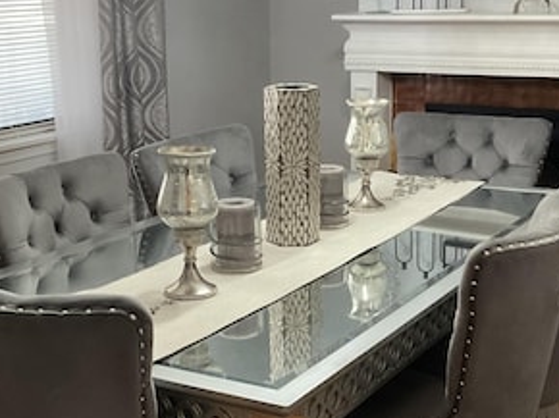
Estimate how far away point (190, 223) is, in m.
2.08
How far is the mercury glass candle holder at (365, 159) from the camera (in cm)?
282.6
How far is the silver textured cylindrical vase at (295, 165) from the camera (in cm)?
245.5
